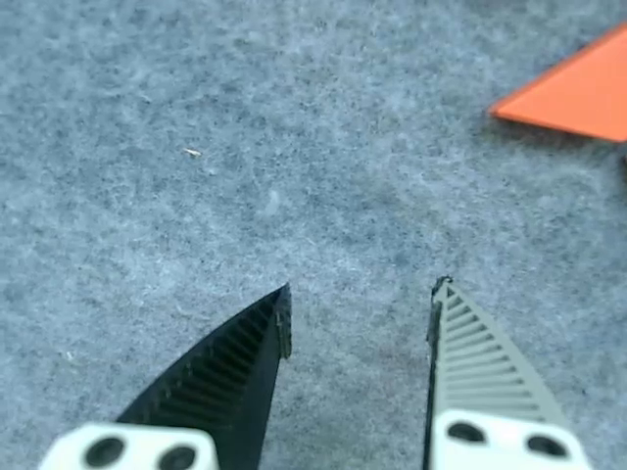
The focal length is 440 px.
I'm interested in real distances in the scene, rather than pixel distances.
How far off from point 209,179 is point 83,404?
95 millimetres

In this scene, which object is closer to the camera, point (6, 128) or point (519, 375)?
point (519, 375)

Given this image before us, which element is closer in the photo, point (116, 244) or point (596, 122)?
point (596, 122)

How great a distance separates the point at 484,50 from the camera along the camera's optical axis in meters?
0.12

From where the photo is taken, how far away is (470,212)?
0.429ft

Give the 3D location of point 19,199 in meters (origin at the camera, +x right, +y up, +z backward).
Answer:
(-0.089, 0.011, -0.135)

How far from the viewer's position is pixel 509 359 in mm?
92

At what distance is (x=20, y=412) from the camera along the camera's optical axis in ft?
0.52

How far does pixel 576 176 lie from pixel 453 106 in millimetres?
41

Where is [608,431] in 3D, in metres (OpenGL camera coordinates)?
(0.102, -0.068, -0.152)

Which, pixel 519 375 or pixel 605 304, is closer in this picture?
pixel 519 375

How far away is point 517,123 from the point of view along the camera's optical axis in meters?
0.12

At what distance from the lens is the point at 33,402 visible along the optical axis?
15.8cm

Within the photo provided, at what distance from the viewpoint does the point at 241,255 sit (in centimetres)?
13.8

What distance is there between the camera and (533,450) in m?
0.07

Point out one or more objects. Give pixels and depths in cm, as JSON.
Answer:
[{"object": "orange parallelogram", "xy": [578, 93], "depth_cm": 11.1}]

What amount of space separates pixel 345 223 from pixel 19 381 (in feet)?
0.42

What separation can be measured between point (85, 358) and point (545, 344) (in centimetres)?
15.3
